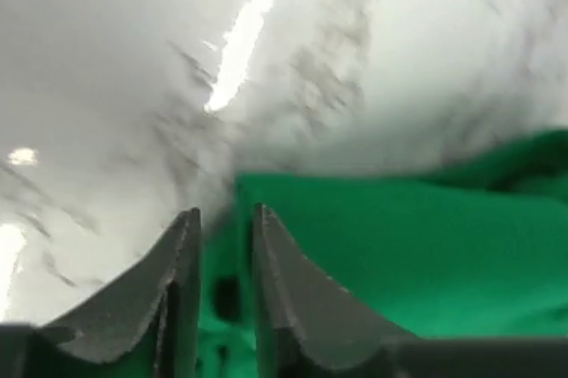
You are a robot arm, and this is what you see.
If the gripper were to line up with the green cloth located at (480, 246), would it shift left or right? Right.
Estimate depth: the green cloth located at (480, 246). Around 0.167 m.
